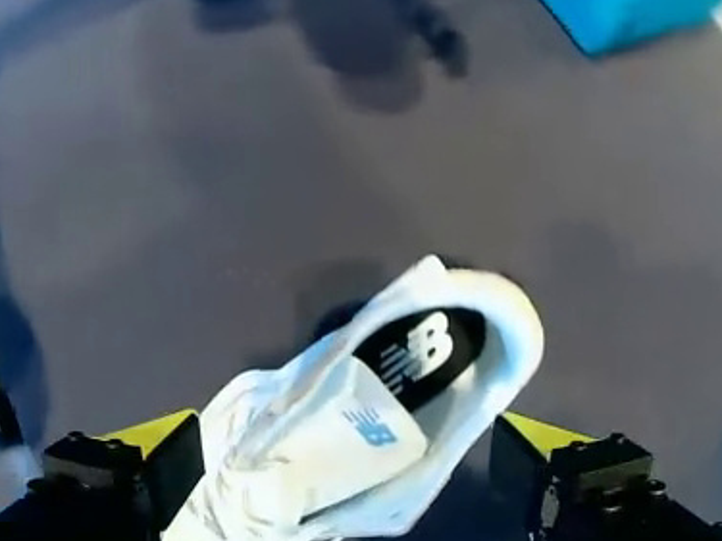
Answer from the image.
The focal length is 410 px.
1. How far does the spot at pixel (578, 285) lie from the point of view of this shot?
28.3 cm
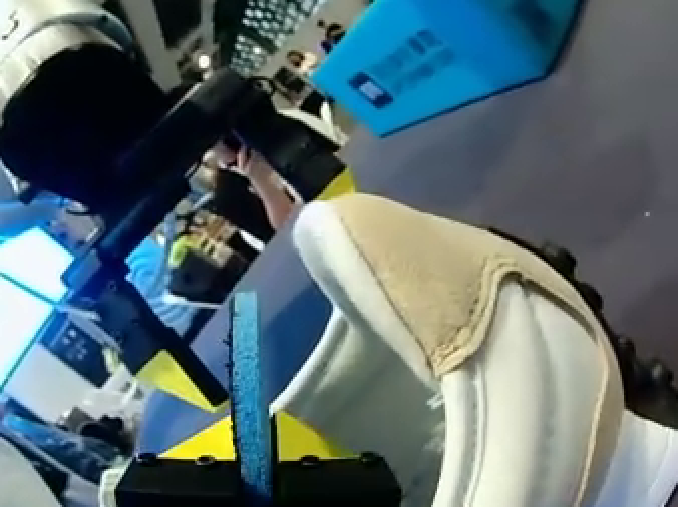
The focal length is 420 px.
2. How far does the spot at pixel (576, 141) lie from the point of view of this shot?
22.8 cm
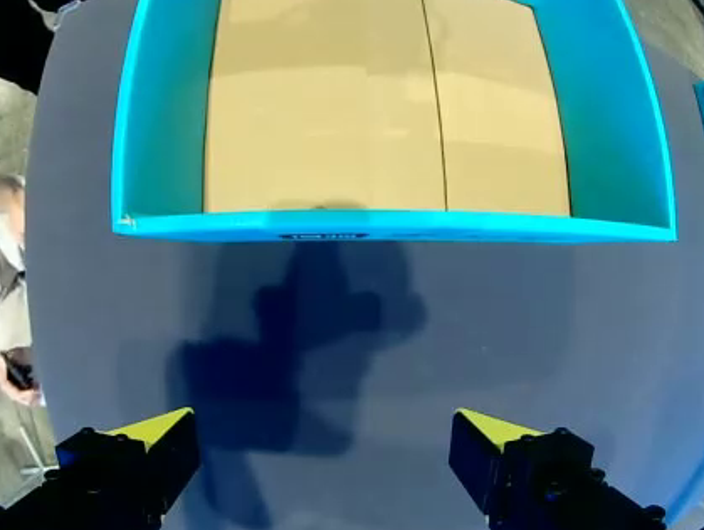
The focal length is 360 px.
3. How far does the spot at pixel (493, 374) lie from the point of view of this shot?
32.0 cm
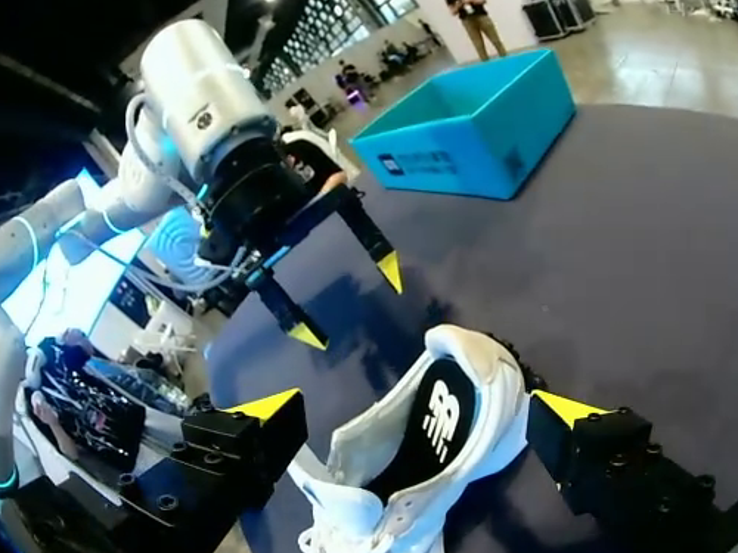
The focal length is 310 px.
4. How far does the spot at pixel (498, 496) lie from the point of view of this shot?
19.2 cm
